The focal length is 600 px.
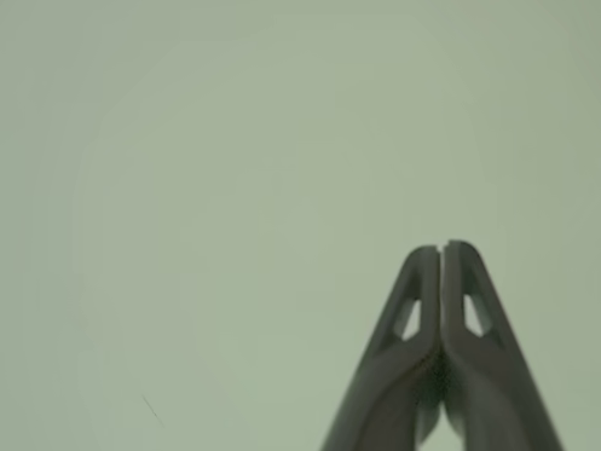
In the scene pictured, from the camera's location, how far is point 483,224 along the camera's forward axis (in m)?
0.431

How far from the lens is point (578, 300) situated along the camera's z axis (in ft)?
1.458

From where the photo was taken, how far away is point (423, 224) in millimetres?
433

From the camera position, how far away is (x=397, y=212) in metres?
0.432

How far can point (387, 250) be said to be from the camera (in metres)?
0.442
